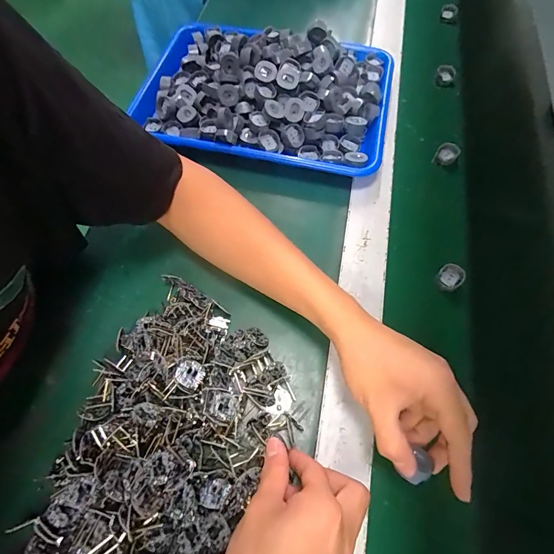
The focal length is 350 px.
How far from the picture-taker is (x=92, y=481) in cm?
28.1

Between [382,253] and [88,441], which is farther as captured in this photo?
[382,253]

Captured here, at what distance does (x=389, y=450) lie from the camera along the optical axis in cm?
25.6

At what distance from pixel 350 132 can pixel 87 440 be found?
1.468ft

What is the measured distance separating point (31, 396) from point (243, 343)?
0.659 feet

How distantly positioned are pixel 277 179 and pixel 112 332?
0.270m

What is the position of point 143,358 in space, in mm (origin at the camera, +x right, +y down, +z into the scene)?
(-126, 77, 331)

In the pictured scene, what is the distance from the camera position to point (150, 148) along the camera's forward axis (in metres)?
0.305

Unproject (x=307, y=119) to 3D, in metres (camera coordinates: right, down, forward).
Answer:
(0.038, -0.199, 0.444)

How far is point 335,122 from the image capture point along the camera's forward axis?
0.462m

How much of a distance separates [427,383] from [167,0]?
0.967 metres

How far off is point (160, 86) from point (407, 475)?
0.541 m

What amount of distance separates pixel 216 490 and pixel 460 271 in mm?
326

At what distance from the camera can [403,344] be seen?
27.5 centimetres

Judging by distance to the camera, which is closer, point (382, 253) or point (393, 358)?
point (393, 358)

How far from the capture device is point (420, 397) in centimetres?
25.4

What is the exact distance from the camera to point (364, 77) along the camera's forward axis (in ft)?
1.673

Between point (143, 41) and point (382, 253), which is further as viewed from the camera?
point (143, 41)

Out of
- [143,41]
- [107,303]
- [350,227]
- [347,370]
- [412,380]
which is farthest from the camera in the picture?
[143,41]

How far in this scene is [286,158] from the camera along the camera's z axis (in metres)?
0.429

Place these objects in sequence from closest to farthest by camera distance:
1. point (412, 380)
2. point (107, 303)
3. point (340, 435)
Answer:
point (412, 380), point (340, 435), point (107, 303)

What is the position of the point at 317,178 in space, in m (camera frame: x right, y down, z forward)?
(0.053, -0.128, 0.456)

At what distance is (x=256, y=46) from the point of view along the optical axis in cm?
49.9
